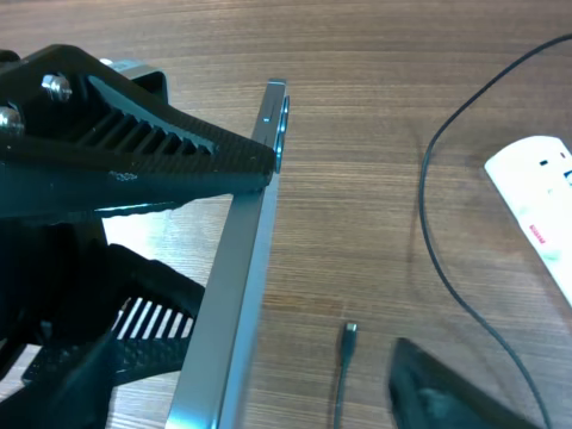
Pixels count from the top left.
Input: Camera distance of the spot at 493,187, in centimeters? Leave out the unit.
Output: 39.6
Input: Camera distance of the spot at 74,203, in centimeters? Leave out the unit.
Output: 8.8
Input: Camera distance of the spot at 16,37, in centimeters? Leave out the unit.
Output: 50.3
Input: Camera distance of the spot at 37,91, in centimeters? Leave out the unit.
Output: 9.7
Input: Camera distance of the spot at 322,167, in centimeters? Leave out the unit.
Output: 41.6
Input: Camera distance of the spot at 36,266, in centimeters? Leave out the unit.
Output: 12.8
